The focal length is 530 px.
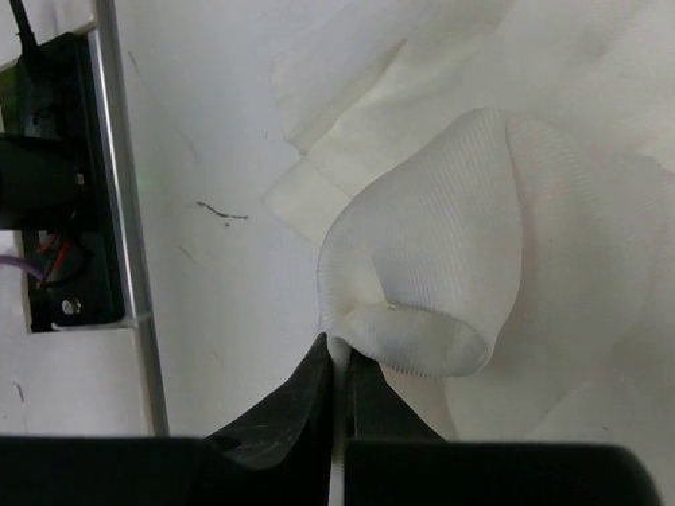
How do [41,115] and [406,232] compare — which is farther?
[41,115]

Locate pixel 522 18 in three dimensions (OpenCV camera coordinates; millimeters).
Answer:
(79, -100, 225)

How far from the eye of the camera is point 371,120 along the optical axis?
0.876ft

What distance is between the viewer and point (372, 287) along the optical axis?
0.433 feet

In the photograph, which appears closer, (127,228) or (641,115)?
(641,115)

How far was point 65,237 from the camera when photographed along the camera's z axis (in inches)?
14.83

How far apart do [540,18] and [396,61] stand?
0.225 ft

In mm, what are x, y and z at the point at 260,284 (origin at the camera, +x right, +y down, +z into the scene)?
(-44, 19, 312)

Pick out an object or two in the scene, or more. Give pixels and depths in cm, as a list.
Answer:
- table (220, 133): 32.0 cm
- clothing (570, 199): 20.7 cm

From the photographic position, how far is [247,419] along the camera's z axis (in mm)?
87

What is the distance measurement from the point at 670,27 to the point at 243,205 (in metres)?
0.225

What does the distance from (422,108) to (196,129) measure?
14.8 centimetres

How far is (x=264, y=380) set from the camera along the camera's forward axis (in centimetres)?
31.5

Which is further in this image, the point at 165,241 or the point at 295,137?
the point at 165,241

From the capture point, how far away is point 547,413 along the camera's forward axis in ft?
0.730

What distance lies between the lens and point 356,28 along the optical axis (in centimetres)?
27.1

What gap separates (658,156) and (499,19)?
0.089 meters

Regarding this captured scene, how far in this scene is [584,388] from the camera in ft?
0.707
